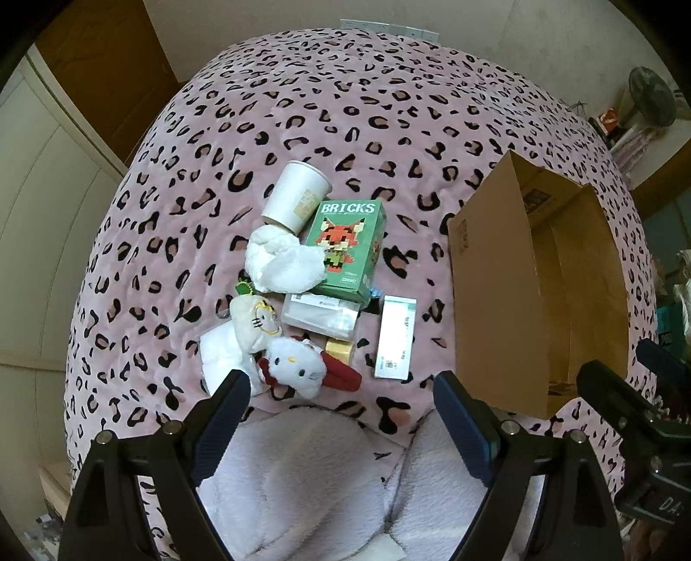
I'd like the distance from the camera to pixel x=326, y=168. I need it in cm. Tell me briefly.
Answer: Maybe 35.7 centimeters.
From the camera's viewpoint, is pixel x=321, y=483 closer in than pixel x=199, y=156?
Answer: Yes
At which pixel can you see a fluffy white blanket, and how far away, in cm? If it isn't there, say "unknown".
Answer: x=324, y=475, 22.1 centimeters
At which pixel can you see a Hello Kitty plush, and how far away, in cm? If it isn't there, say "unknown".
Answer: x=298, y=367, 26.7 centimeters
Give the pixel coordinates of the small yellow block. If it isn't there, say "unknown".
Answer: x=340, y=350
